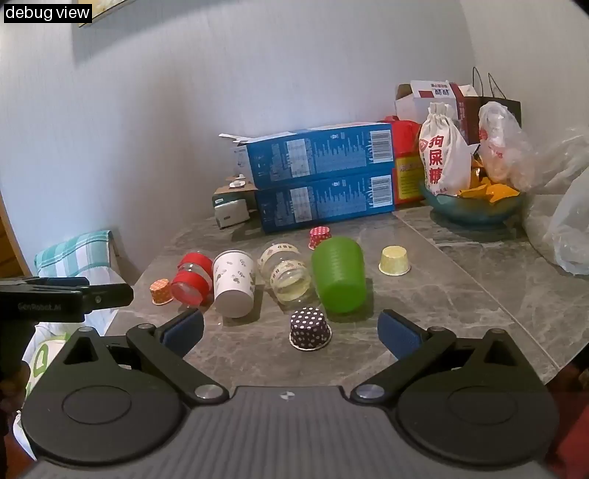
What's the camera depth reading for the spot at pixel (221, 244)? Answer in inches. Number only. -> 24.6
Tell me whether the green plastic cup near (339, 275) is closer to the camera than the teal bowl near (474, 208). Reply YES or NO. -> YES
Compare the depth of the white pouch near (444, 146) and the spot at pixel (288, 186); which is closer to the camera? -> white pouch near (444, 146)
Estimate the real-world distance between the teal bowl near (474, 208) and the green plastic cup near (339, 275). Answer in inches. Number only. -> 11.8
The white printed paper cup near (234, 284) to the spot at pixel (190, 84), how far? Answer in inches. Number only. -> 26.2
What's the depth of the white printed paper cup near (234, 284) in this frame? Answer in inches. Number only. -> 13.8
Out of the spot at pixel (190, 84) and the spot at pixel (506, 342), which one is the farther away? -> spot at pixel (190, 84)
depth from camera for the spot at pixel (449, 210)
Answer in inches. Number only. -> 17.9
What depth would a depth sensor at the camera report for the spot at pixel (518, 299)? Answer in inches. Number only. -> 10.5
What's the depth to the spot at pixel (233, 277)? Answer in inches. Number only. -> 14.2
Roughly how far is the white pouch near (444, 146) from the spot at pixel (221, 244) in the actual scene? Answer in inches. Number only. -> 20.5
